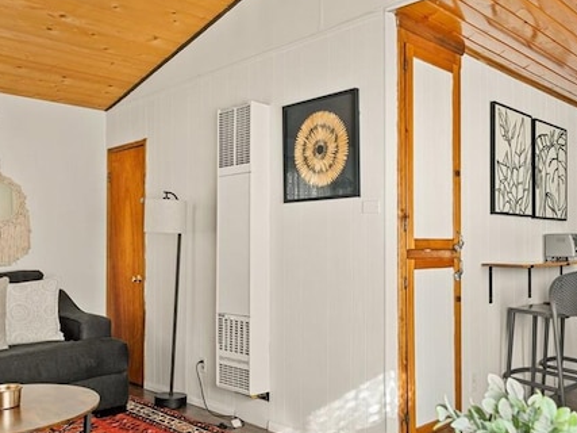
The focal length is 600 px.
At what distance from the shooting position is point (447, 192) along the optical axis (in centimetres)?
358

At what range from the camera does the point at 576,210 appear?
5.09 m

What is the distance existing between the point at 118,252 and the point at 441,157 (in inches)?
124

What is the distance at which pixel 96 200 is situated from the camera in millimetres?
5594

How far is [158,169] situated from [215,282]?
115 cm

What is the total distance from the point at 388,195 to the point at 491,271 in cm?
123

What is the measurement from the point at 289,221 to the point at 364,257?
0.64 m

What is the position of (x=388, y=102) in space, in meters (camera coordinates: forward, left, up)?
(3.16, -0.53, 0.61)

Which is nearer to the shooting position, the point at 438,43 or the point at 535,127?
the point at 438,43

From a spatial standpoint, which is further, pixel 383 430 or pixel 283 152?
pixel 283 152

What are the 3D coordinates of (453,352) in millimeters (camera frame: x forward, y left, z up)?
(3553, -1002, -826)

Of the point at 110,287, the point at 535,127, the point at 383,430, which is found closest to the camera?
the point at 383,430

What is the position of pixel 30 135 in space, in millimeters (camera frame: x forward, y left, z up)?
(5220, 2144, 668)

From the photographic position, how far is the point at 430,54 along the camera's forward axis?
3.45 m

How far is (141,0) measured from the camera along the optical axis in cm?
403

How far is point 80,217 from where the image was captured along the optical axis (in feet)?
18.0

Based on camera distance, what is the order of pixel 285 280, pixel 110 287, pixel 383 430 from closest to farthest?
1. pixel 383 430
2. pixel 285 280
3. pixel 110 287

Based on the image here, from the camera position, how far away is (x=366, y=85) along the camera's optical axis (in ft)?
10.7

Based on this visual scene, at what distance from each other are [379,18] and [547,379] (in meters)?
3.01

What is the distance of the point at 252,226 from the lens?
12.3 ft

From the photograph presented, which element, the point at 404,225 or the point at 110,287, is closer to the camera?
the point at 404,225

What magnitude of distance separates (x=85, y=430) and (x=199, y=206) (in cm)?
192

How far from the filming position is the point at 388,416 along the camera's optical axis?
10.1ft
